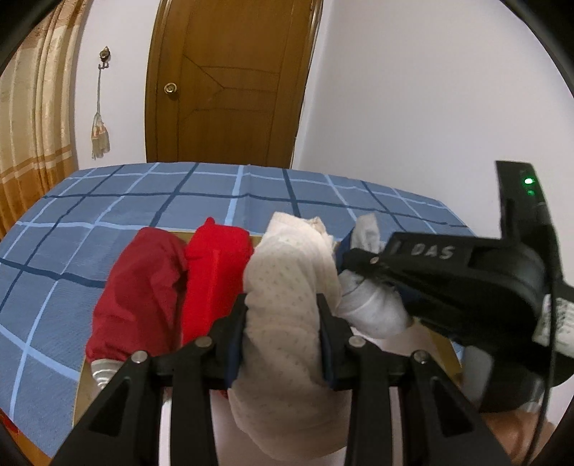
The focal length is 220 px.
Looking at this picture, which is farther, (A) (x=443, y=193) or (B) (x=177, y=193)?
(A) (x=443, y=193)

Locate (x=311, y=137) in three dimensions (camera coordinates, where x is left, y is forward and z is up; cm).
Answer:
(-19.3, 126.0, 68.4)

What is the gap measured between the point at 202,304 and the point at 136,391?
0.091 metres

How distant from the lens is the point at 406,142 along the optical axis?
683mm

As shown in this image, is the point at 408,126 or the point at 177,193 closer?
the point at 177,193

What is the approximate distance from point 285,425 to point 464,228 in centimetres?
66.0

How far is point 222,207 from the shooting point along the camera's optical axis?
0.329 metres

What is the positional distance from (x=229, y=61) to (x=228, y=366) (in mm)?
1281

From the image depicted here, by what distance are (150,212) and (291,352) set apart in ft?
0.989

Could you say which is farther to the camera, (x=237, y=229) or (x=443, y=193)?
(x=443, y=193)

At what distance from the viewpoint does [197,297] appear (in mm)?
141

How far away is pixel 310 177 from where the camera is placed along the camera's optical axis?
49.4 centimetres

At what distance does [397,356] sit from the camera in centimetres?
7.0

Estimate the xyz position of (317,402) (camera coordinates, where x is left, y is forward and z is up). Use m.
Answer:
(-0.016, 0.077, -0.068)

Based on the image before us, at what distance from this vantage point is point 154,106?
81.0 cm

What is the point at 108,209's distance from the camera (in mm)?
277

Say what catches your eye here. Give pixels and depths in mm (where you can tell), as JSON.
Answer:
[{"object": "gold curtain", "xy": [32, 143]}, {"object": "grey-white roll", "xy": [370, 312], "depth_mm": 146}, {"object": "dark red roll", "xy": [140, 290], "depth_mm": 129}, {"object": "brown wooden door", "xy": [230, 82], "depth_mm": 911}, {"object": "bright red roll", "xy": [212, 280], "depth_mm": 152}, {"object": "blue checked cover", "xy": [144, 201], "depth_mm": 309}]

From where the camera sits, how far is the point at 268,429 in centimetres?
7.5
